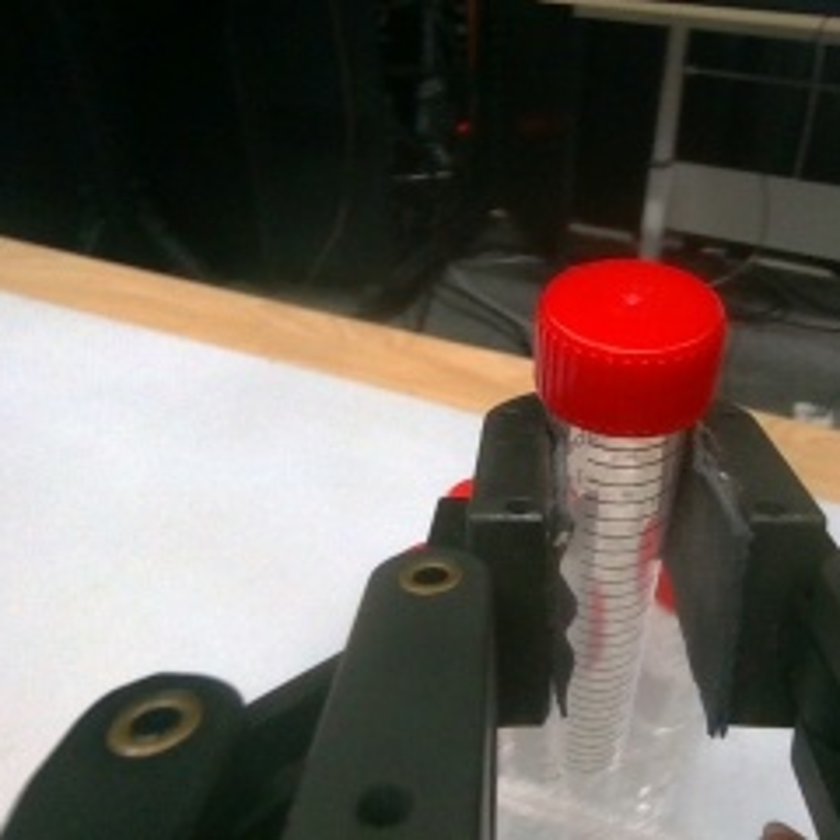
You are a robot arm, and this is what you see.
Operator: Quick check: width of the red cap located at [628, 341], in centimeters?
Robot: 1.9 cm
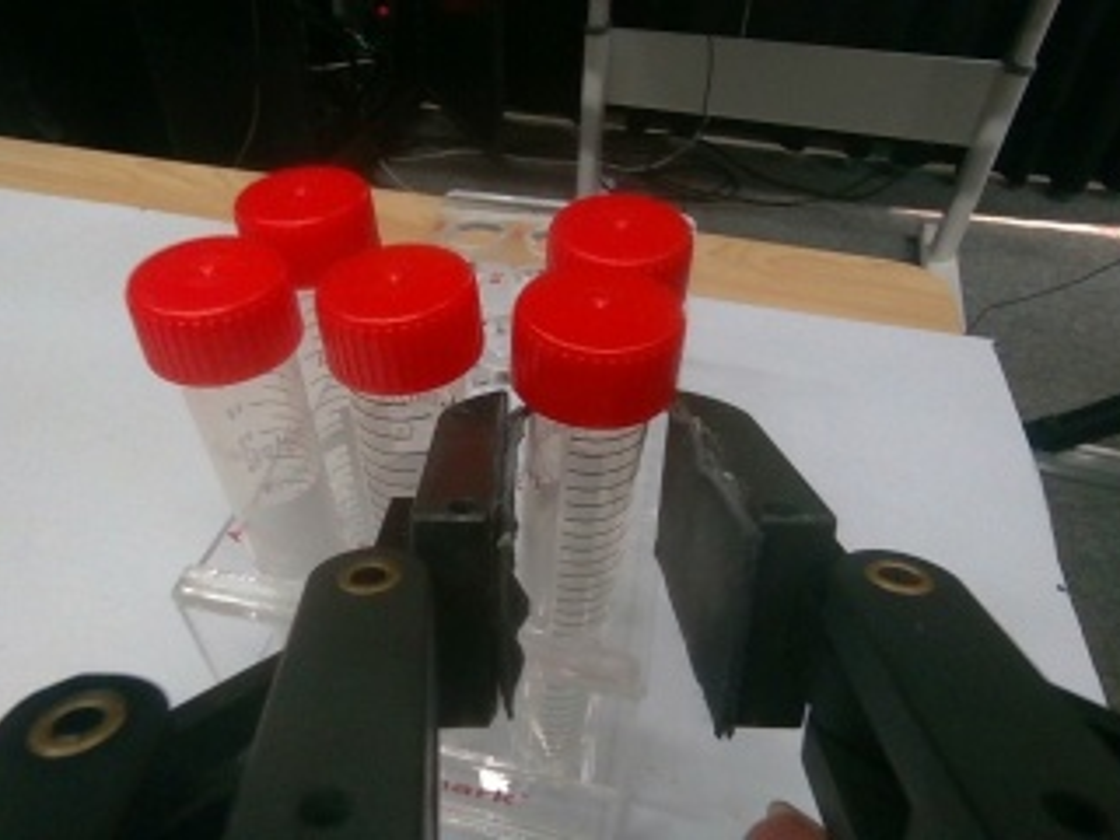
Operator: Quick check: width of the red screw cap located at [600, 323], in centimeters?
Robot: 1.7 cm
